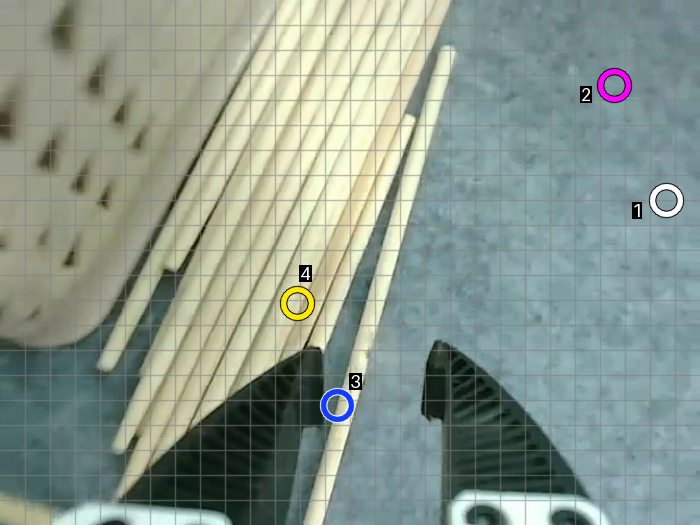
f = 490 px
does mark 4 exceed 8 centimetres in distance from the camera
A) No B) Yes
B) Yes

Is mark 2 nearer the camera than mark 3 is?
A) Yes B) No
B) No

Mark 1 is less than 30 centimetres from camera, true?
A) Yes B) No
A) Yes

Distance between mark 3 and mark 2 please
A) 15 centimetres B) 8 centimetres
A) 15 centimetres

